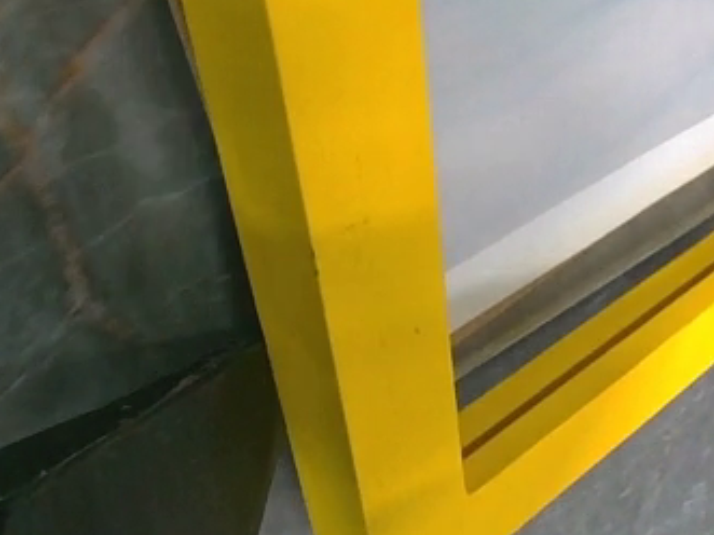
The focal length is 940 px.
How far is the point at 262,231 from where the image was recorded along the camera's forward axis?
0.130m

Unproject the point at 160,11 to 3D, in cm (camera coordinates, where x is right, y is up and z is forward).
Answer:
(-2.4, 3.2, 12.4)

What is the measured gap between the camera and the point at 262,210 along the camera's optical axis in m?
0.127

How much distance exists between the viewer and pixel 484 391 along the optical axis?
7.54 inches

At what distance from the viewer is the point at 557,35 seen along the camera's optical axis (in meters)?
0.164

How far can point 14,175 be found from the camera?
0.123 meters

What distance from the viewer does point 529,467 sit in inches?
7.06

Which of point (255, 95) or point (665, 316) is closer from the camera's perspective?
point (255, 95)

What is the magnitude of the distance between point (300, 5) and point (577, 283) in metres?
0.114

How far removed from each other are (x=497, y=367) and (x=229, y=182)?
0.086 metres

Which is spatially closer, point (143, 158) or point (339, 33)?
point (339, 33)

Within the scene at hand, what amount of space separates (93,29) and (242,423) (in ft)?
0.182

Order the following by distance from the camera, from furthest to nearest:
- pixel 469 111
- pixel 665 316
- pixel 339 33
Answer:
pixel 665 316 → pixel 469 111 → pixel 339 33

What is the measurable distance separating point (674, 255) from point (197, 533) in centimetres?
14.3

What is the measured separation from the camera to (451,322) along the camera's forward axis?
7.11 inches

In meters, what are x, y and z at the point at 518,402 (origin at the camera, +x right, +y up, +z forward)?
(0.033, -0.027, 0.188)

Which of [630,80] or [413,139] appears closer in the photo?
[413,139]

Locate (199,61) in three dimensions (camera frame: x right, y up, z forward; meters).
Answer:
(-0.019, 0.025, 0.120)

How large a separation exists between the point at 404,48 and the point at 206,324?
0.056 meters

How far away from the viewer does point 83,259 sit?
0.437 feet

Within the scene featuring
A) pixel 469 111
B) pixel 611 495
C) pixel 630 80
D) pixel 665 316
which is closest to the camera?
pixel 469 111

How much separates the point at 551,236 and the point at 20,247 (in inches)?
4.01

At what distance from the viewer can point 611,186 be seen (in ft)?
0.636
